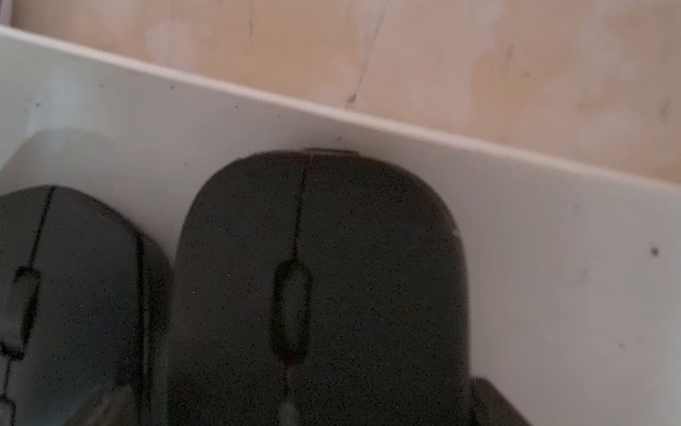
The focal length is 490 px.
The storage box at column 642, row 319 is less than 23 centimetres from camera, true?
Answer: Yes.
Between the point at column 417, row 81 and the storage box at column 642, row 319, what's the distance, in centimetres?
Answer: Roughly 5.6 centimetres.
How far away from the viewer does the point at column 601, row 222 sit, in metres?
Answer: Roughly 0.095 metres.
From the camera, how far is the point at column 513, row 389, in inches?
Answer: Roughly 4.2 inches.
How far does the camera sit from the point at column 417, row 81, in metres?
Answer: Roughly 0.097 metres.
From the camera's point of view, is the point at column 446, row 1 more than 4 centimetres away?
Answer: Yes.
